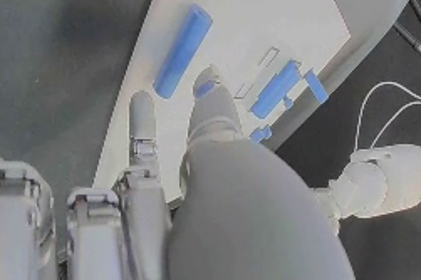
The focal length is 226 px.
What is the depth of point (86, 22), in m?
0.093
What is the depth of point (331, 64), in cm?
38.1
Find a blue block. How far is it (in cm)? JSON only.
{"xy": [185, 49], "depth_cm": 12.0}
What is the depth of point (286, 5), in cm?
15.9
